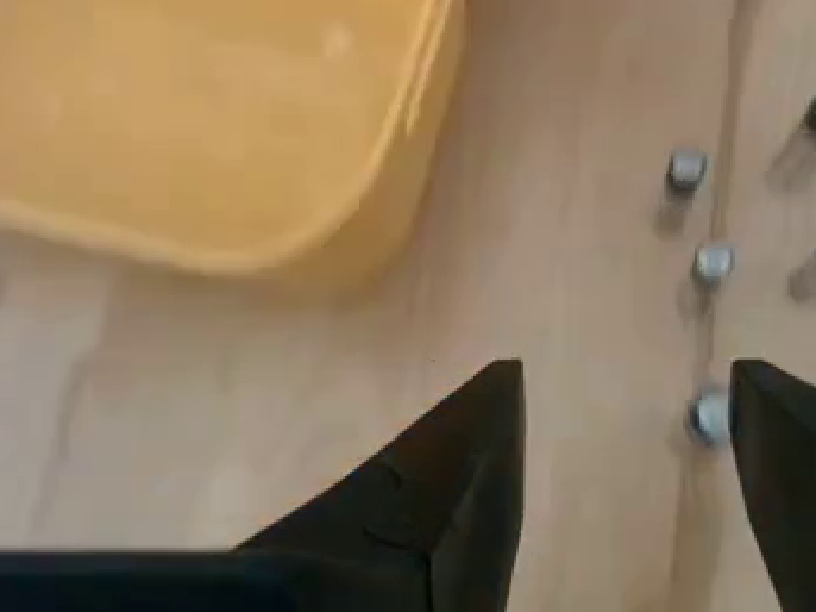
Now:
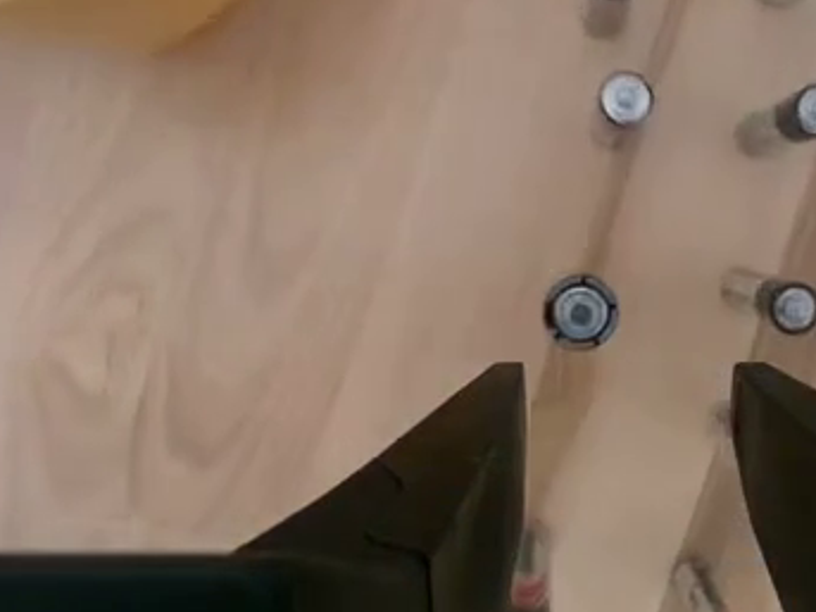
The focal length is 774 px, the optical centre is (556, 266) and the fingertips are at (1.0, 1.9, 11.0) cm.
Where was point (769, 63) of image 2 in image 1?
[798, 232]
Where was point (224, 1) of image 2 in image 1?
[390, 252]
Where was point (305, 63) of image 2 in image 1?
[449, 293]
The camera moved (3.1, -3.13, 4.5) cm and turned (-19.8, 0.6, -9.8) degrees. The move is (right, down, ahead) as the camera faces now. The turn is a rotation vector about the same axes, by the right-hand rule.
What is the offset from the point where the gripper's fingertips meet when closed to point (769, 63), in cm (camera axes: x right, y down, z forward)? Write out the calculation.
Same point in image 1: (798, 232)
Lens distortion: small
With the camera's turn undone = (798, 232) rotated by (19.8, -0.6, 9.8) degrees = (832, -4)
Parallax in y = -4 - 63 = -67 px
Pixels from centre = -4 - 266 = -270 px
Depth = (focal length · move down - pixels from centre · move ahead) / parallax = (774 · (-3.13) - (-270) · 4.5) / (-67) = (-2422.62 - (-1215)) / (-67) = -1207.62 / (-67) = 18.0 cm
Right of the camera = (x - centre x) · depth / focal length = (769 - 556) · 18.0 / 774 = 5.0 cm
Down from the camera = (y - centre y) · depth / focal length = (63 - 266) · 18.0 / 774 = -4.7 cm
From the fingertips = (right, down, depth) - fingertips = (5.0, -4.7, 18.0) - (1.0, 1.9, 11.0) = (4.0, -6.6, 7.0) cm
Between the fingers? no
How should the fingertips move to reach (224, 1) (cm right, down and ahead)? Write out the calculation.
Same point in image 1: (390, 252)
Lens distortion: small
With the camera's turn undone = (390, 252) rotated by (19.8, -0.6, 9.8) degrees = (398, -60)
Parallax in x = 398 - 224 = 174 px
Pixels from centre = 398 - 556 = -158 px
Depth = (focal length · move right - pixels from centre · move ahead) / parallax = (774 · 3.1 - (-158) · 4.5) / 174 = (2399.4 - (-711)) / 174 = 3110.4 / 174 = 17.9 cm
Right of the camera = (x - centre x) · depth / focal length = (224 - 556) · 17.9 / 774 = -7.7 cm
Down from the camera = (y - centre y) · depth / focal length = (1 - 266) · 17.9 / 774 = -6.1 cm
From the fingertips = (right, down, depth) - fingertips = (-7.7, -6.1, 17.9) - (1.0, 1.9, 11.0) = (-8.7, -8.0, 6.9) cm
Between the fingers? no
